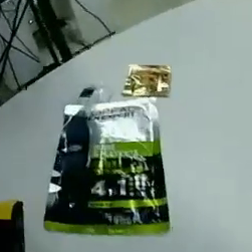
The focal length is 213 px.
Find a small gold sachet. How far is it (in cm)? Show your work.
Pixel: (147, 79)
Edge pixels: (126, 81), (170, 81)
Apparent span = 170 - 126 = 44 px
True span ≈ 6.3 cm
Distance from the camera = focal length × true span / apparent span = 213 × 6.3 / 44 = 30.5 cm
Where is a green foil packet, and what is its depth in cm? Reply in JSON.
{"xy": [109, 170], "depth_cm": 20.3}
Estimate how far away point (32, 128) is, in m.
0.260
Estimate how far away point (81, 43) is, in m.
1.870
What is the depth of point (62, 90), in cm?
30.5
